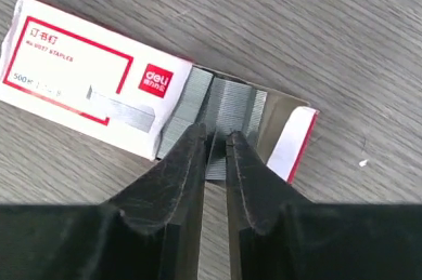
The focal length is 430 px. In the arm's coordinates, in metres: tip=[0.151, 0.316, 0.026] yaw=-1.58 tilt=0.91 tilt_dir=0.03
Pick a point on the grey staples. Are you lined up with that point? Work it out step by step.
Grey staples: at (226, 113)
Going straight down, the gripper lands at: (214, 137)
Offset right in the image: about 0.004 m
Offset up in the image: about 0.009 m
Image right, in the arm's axes = (cos(yaw), sin(yaw)) = (cos(-1.58), sin(-1.58)) = (-0.009, -1.000)
Image up, in the arm's axes = (-sin(yaw), cos(yaw)) = (1.000, -0.009)
Move = offset right * image right + offset up * image up = 0.004 * (-0.009, -1.000) + 0.009 * (1.000, -0.009) = (0.009, -0.004) m
Goal = tip + move = (0.151, 0.316) + (0.009, -0.004) = (0.160, 0.312) m
Length of the move = sqrt(0.009^2 + (-0.004)^2) = 0.010 m
Lined up (within 0.02 m)? 0.010 < 0.02, so yes
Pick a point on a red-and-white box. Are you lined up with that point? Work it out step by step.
Red-and-white box: at (79, 83)
Going straight down, the gripper lands at: (214, 137)
Offset right in the image: about -0.048 m
Offset up in the image: about 0.020 m
Image right, in the arm's axes = (cos(yaw), sin(yaw)) = (cos(-1.58), sin(-1.58)) = (-0.009, -1.000)
Image up, in the arm's axes = (-sin(yaw), cos(yaw)) = (1.000, -0.009)
Move = offset right * image right + offset up * image up = -0.048 * (-0.009, -1.000) + 0.020 * (1.000, -0.009) = (0.020, 0.048) m
Goal = tip + move = (0.151, 0.316) + (0.020, 0.048) = (0.171, 0.364) m
Length of the move = sqrt(0.020^2 + 0.048^2) = 0.052 m
Lined up (within 0.02 m)? 0.052 >= 0.02, so no
